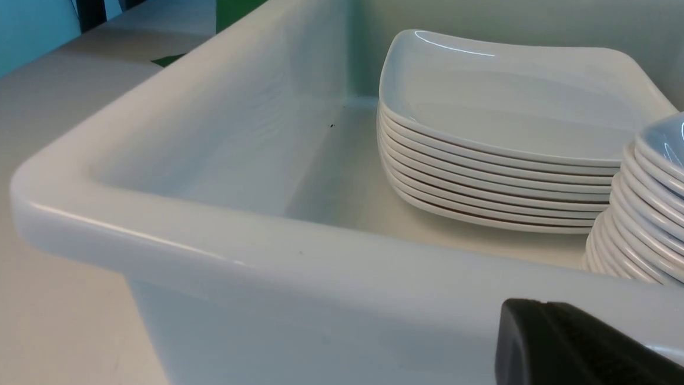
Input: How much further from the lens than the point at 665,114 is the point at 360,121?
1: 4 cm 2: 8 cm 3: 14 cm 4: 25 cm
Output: 3: 14 cm
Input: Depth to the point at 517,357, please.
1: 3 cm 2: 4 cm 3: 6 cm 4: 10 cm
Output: 4: 10 cm
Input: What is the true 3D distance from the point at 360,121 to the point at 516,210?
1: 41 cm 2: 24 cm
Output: 2: 24 cm
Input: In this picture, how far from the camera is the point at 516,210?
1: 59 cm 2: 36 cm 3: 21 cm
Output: 2: 36 cm
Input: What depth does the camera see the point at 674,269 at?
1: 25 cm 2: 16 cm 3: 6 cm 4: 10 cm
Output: 1: 25 cm
